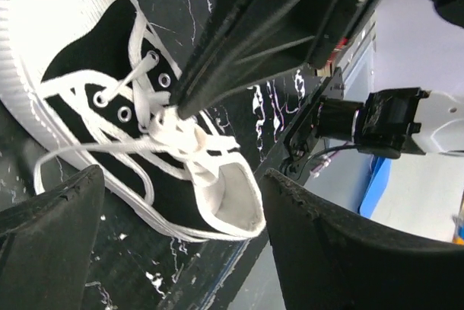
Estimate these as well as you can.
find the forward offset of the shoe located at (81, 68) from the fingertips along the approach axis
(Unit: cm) Roughly 5.4 cm ahead of the tips.
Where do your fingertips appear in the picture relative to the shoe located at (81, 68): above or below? In the picture, the fingertips are below the shoe located at (81, 68).
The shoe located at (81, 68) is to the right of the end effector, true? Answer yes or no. no
